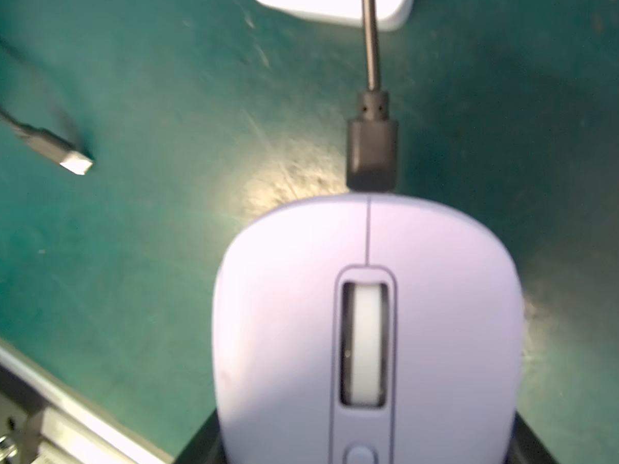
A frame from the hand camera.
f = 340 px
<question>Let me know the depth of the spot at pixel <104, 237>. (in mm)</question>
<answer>176 mm</answer>
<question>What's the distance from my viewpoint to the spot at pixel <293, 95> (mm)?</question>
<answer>123 mm</answer>
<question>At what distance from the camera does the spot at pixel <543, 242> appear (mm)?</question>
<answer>107 mm</answer>
